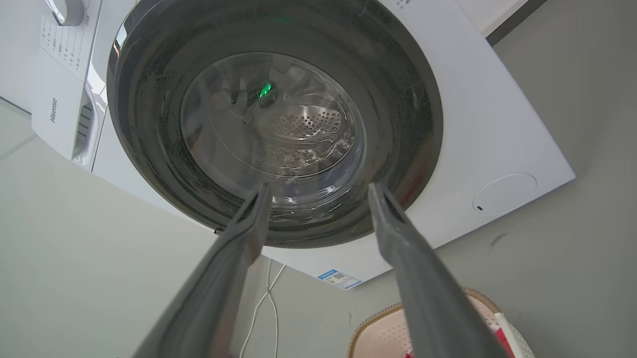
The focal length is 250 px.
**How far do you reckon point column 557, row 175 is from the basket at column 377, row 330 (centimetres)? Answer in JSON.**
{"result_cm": 45.5}

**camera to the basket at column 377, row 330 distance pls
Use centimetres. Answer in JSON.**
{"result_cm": 49.7}

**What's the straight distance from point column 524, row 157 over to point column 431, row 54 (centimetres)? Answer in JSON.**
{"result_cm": 26.8}

